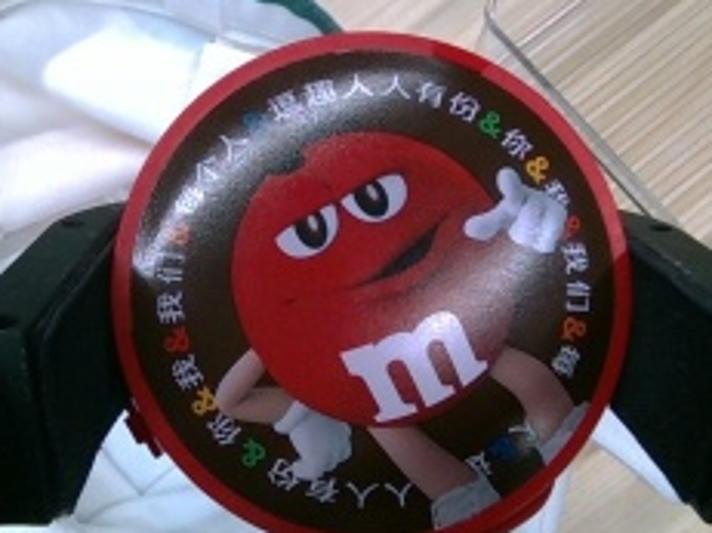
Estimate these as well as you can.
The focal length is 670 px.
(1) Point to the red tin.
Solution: x=371, y=288
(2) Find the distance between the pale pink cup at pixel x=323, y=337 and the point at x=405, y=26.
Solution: not in view
